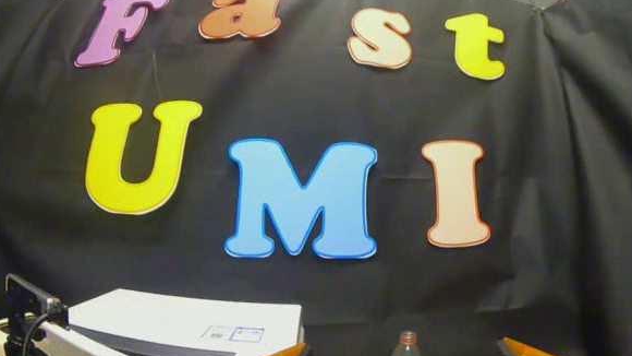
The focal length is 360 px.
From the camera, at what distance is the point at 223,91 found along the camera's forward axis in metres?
0.86

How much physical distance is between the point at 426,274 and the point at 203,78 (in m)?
0.80

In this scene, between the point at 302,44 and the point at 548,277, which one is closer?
the point at 548,277

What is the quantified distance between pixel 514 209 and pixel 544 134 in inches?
10.46

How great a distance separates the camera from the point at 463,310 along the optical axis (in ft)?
2.40

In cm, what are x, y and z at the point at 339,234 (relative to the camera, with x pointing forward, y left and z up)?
(78.7, -5.1, -14.4)

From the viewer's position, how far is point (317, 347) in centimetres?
71.4

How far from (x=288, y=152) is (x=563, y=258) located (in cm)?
77.1

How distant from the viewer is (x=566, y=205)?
750 millimetres

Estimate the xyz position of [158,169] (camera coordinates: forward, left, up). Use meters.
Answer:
(0.807, 0.391, 0.028)

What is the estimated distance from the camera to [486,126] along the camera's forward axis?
0.86 metres

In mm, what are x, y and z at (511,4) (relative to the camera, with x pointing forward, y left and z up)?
(996, -661, 745)

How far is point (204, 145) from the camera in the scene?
828 mm

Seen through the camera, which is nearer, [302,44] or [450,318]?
[450,318]

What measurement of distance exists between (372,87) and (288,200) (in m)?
0.39

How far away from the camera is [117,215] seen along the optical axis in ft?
2.55

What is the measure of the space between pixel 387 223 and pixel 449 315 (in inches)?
11.65

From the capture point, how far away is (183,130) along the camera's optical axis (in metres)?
0.83

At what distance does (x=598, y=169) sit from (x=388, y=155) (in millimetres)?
560

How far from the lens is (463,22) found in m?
0.95
